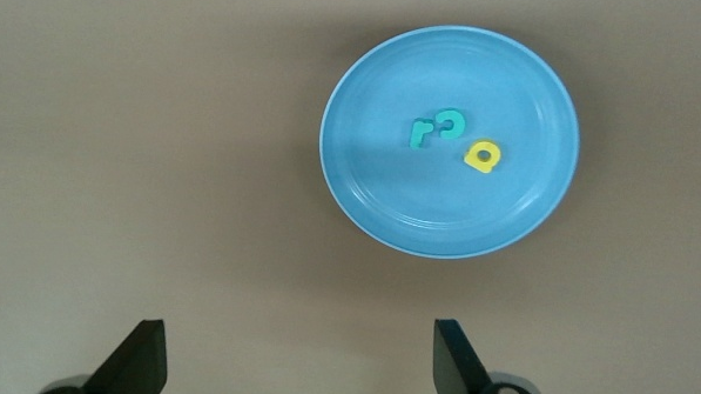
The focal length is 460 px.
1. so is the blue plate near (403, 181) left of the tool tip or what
No.
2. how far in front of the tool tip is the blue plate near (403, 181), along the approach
Something like 23.1 cm.
